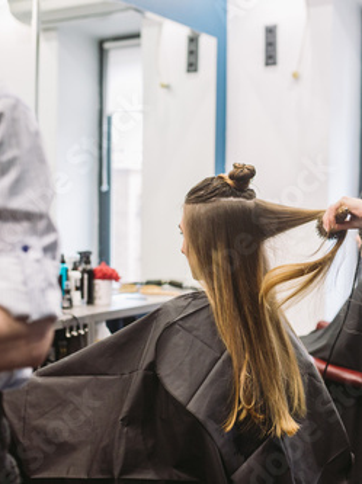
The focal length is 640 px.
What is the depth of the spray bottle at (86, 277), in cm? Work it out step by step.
Edge pixels: (85, 250), (88, 305)
True size ≈ 25.1 cm
Size in pixels = √((88 − 85)² + (305 − 250)²) = 55 px
Depth = focal length × true size / size in pixels = 640 × 25.1 / 55 = 292.1 cm
